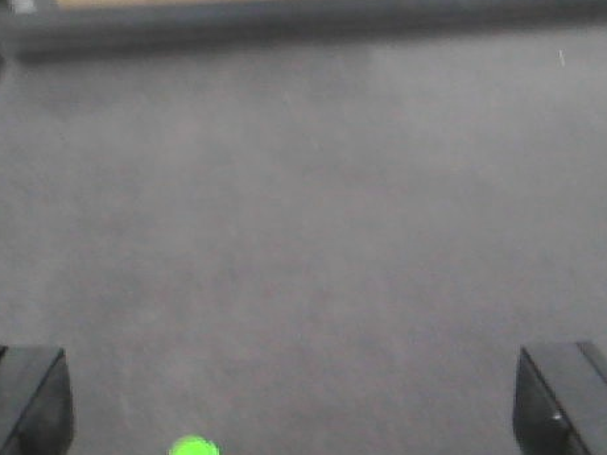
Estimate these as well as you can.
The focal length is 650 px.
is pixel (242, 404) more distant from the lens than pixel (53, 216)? nope
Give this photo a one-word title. Emptiness
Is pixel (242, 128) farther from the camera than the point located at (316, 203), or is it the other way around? pixel (242, 128)
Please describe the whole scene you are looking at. A mostly bare, dark grey surface fills the view, with a dark bar running along its far edge. My two dark gripper fingers show at the lower left and right corners. A bright green rounded thing is partly visible at the bottom edge, cut off by the frame.
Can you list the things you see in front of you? I see a grey surface, a bright green rounded object, a dark bar along the far edge and the two dark fingers of my gripper.
